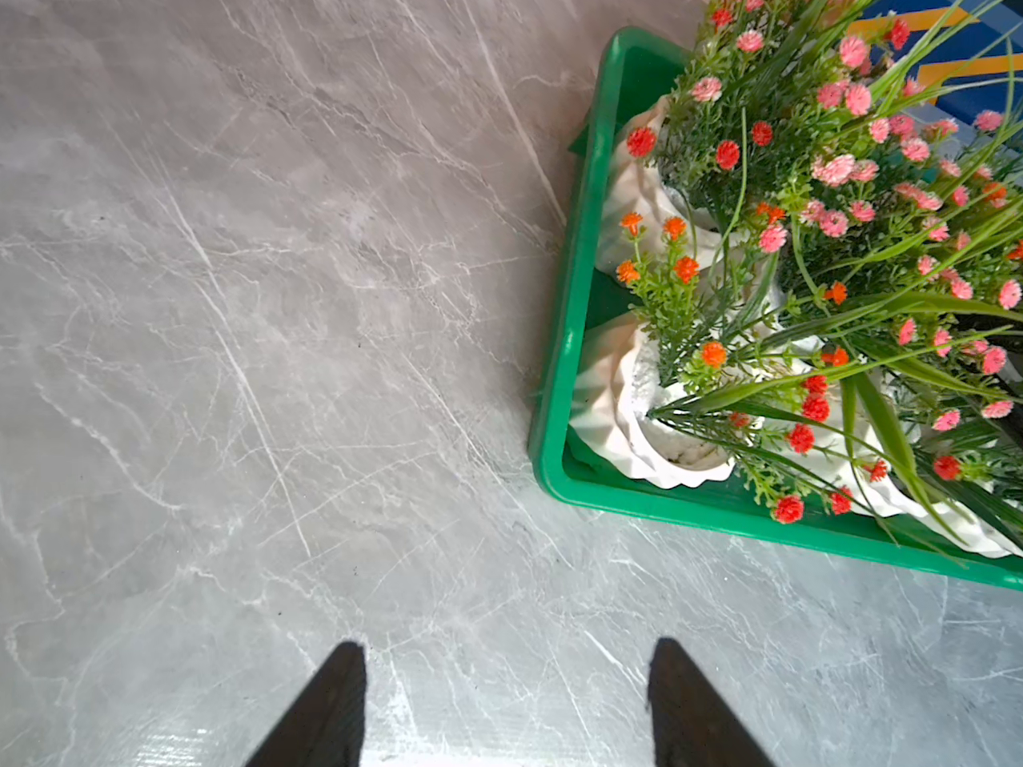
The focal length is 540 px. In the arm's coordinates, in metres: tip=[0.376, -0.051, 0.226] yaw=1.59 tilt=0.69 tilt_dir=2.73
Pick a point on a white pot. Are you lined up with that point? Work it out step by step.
White pot: at (620, 391)
Where the gripper would land if it went straight down: (388, 522)
Gap right in the image: about 0.097 m
Gap up in the image: about 0.061 m
Image right, in the arm's axes = (cos(yaw), sin(yaw)) = (cos(1.59), sin(1.59)) = (-0.019, 1.000)
Image up, in the arm's axes = (-sin(yaw), cos(yaw)) = (-1.000, -0.019)
Move = gap right * image right + gap up * image up = 0.097 * (-0.019, 1.000) + 0.061 * (-1.000, -0.019) = (-0.063, 0.096) m
Target = tip + move = (0.376, -0.051) + (-0.063, 0.096) = (0.313, 0.045) m
Distance to move = sqrt((-0.063)^2 + 0.096^2) = 0.115 m
Lined up (within 0.02 m)? 0.115 >= 0.02, so no
